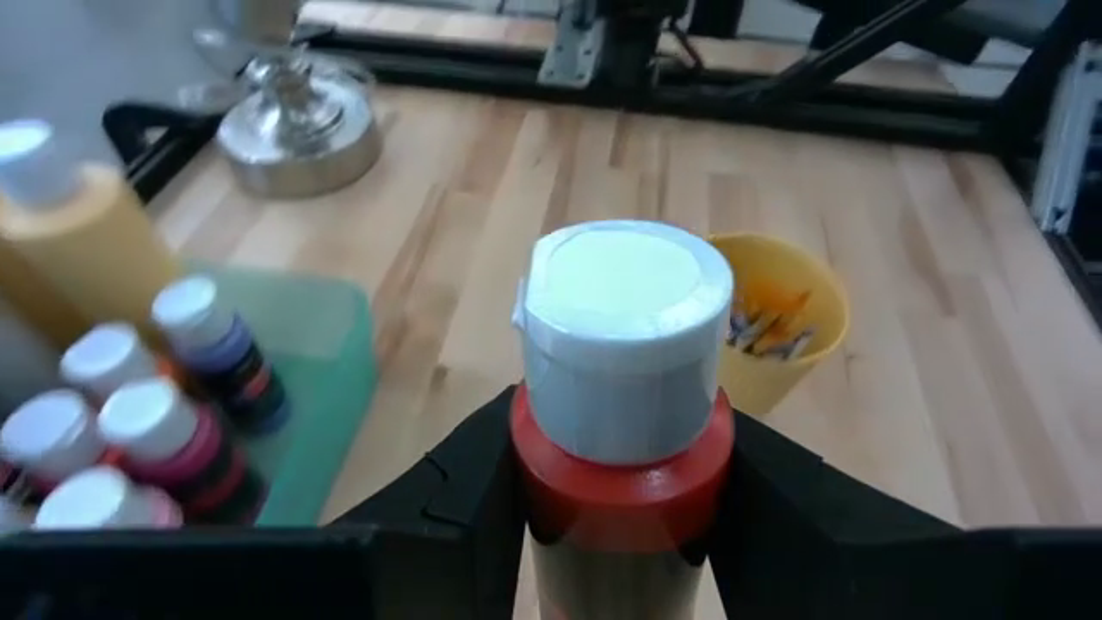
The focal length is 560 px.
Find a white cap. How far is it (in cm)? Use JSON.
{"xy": [147, 422], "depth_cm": 21.4}
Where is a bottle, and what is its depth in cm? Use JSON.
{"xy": [181, 457], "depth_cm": 22.9}
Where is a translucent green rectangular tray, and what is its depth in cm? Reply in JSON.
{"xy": [303, 310], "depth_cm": 32.4}
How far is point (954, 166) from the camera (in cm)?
51.2
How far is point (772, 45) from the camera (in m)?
0.635
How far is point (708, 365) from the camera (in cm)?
6.8
